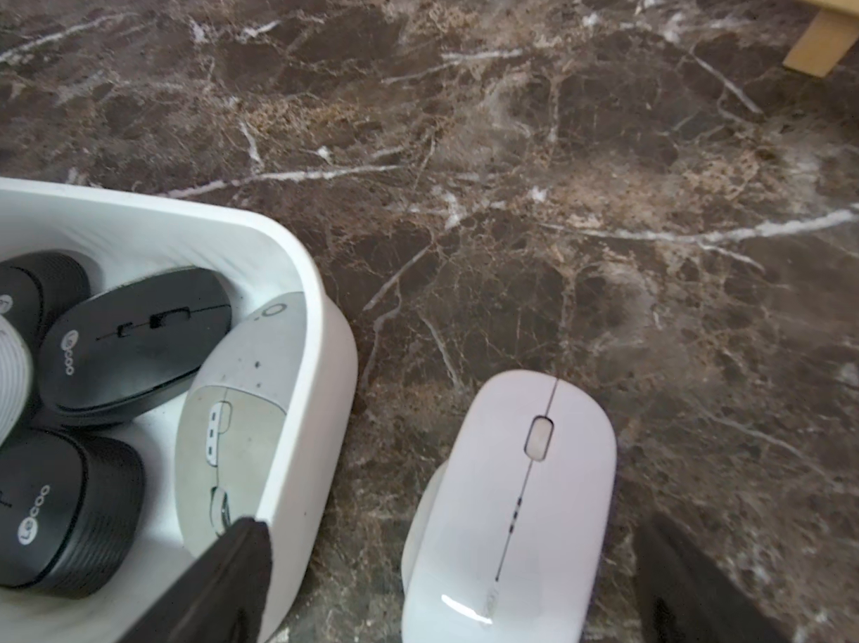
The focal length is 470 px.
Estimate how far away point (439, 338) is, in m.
0.218
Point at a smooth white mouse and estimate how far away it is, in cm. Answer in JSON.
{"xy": [512, 512], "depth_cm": 15.8}
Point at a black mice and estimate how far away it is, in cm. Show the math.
Position in the image: (127, 346)
Endpoints: (107, 291), (153, 407)
Apparent size = sqrt((153 - 107)^2 + (407 - 291)^2) = 125 px
True size ≈ 5.7 cm
Depth = focal length * true size / apparent size = 470 * 5.7 / 125 = 21.4 cm
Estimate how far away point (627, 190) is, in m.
0.223
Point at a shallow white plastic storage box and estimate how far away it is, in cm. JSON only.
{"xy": [20, 632], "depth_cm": 17.7}
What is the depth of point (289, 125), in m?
0.285
